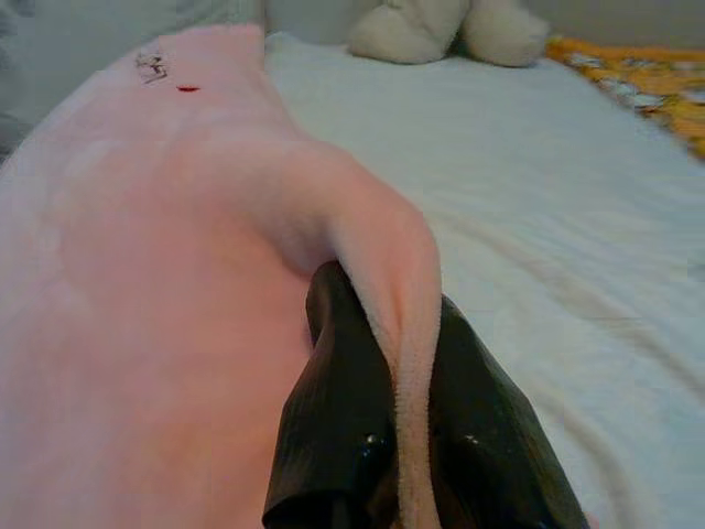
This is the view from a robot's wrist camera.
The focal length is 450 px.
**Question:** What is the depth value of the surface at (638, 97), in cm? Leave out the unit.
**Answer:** 91.6

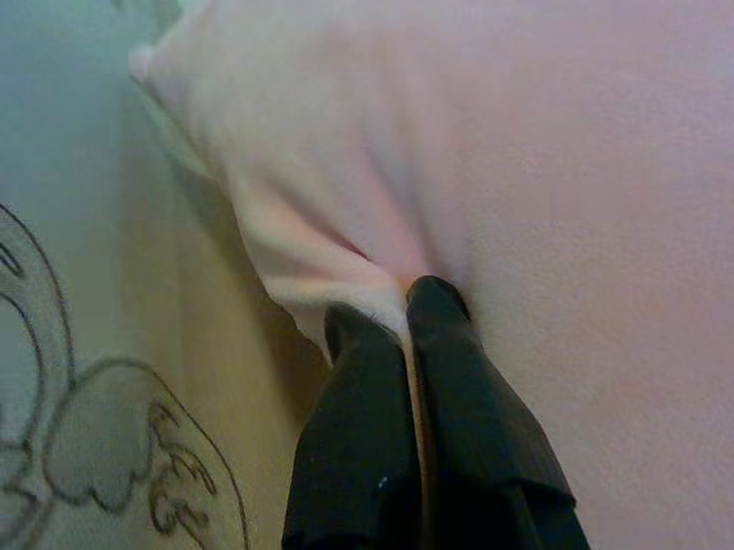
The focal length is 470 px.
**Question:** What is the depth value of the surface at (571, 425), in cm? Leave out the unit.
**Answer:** 7.9

